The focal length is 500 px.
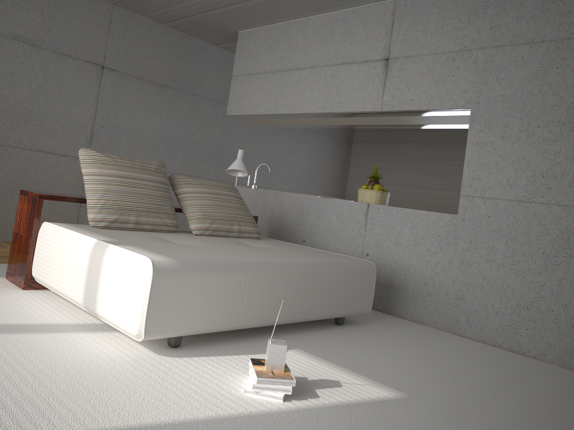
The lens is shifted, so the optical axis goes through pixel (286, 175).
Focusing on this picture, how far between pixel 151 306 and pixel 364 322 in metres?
2.16

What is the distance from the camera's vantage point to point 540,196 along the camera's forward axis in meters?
3.90

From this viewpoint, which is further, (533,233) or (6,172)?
(6,172)

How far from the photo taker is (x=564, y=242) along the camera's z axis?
3748mm

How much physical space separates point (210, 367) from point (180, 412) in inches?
22.4

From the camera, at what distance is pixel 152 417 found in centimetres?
196

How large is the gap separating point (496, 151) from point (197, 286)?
9.17ft

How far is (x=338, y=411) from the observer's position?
7.48ft

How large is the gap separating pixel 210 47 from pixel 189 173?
6.47 ft

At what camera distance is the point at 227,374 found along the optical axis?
2.54 m

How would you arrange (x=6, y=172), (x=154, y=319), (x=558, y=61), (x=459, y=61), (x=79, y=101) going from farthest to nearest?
1. (x=79, y=101)
2. (x=6, y=172)
3. (x=459, y=61)
4. (x=558, y=61)
5. (x=154, y=319)

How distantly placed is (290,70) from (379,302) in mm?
2930

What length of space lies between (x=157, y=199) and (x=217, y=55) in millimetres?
4176

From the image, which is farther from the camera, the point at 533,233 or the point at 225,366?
the point at 533,233

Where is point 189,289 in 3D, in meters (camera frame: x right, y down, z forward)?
(-0.55, 0.64, 2.77)

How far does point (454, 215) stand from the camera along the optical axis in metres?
4.37

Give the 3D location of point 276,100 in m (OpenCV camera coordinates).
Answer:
(-0.14, -0.93, 6.15)

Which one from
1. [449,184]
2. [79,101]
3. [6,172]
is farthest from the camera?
[449,184]

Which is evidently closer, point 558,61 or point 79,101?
point 558,61

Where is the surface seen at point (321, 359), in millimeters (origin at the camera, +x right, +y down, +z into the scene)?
(210, 1119, 3015)

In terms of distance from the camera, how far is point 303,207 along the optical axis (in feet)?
18.4

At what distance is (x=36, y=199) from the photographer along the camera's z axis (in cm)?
370

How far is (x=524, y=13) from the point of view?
418 cm
